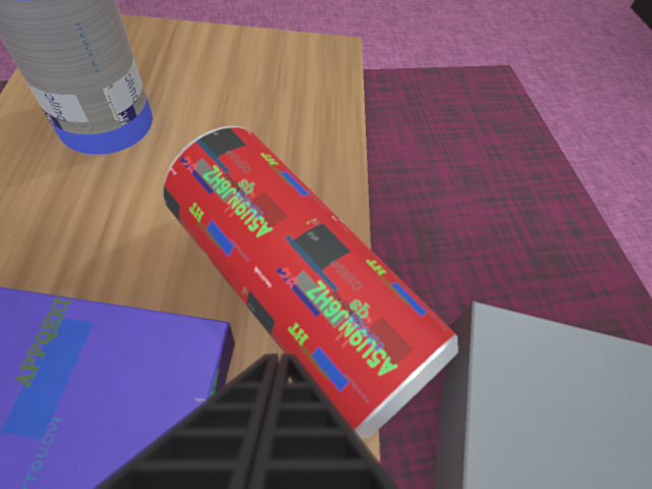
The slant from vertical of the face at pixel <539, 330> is 90 deg.
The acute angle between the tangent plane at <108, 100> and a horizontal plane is 90 deg.
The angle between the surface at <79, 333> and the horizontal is 0 deg.
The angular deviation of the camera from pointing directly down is 32 deg.
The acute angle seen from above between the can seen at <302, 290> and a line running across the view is 49 deg.
